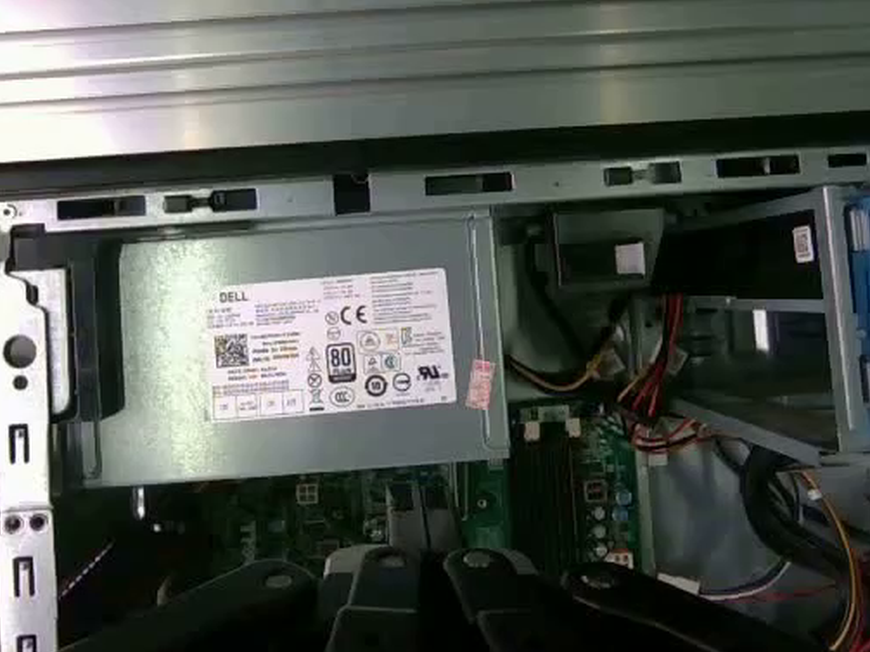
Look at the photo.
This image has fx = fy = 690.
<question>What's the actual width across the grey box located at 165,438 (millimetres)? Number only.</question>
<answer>78</answer>
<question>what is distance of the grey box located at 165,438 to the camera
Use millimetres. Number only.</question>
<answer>213</answer>
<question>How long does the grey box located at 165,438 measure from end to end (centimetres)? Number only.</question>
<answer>11.8</answer>
